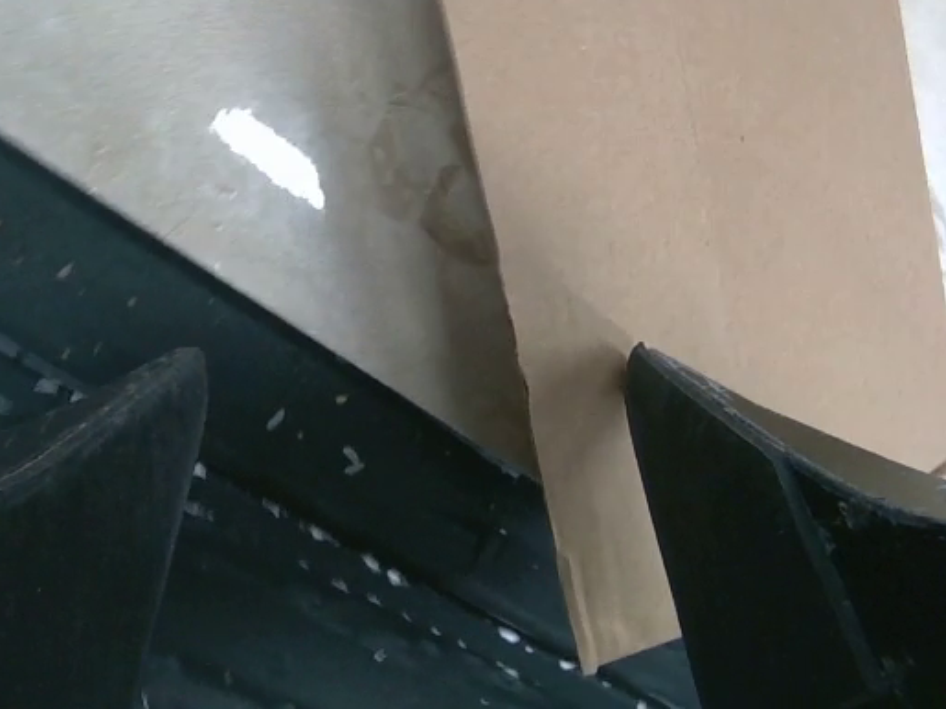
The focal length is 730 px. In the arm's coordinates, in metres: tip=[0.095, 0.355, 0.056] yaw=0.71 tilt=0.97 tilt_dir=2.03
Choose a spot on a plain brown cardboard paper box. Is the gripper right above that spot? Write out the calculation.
Plain brown cardboard paper box: pixel (673, 11)
Spot straight below the gripper: (357, 354)
Gap right in the picture: about 0.056 m
Gap up in the picture: about 0.077 m
Picture right, in the arm's axes = (cos(yaw), sin(yaw)) = (cos(0.71), sin(0.71)) = (0.758, 0.652)
Picture up, in the arm's axes = (-sin(yaw), cos(yaw)) = (-0.652, 0.758)
Move = gap right * picture right + gap up * picture up = 0.056 * (0.758, 0.652) + 0.077 * (-0.652, 0.758) = (-0.008, 0.095) m
Goal = tip + move = (0.095, 0.355) + (-0.008, 0.095) = (0.087, 0.450) m
Distance to move = sqrt((-0.008)^2 + 0.095^2) = 0.095 m
Lined up (within 0.02 m)? 0.095 >= 0.02, so no
